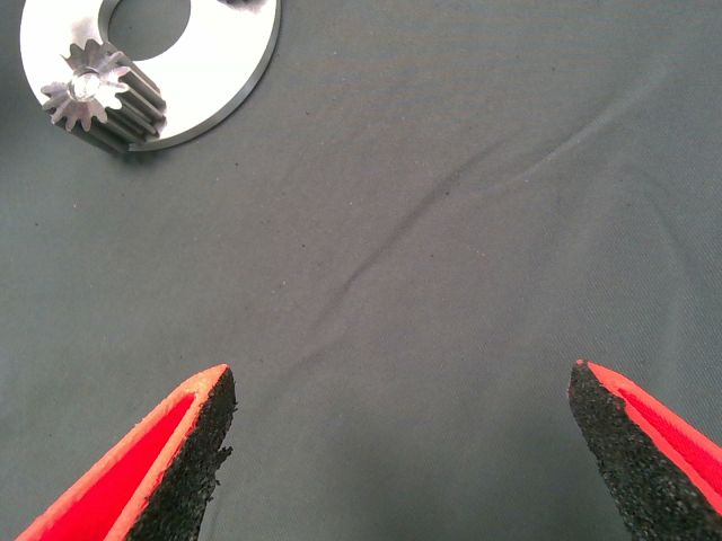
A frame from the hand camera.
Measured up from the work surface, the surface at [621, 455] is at 10 centimetres.
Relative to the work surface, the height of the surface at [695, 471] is 12 centimetres.
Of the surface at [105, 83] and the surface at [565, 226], the surface at [105, 83] is higher.
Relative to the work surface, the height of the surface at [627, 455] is 10 centimetres.
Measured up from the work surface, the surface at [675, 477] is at 12 centimetres.
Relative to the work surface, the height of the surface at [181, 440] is 12 centimetres.
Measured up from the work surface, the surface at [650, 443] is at 11 centimetres.
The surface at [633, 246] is 0 centimetres above the work surface.
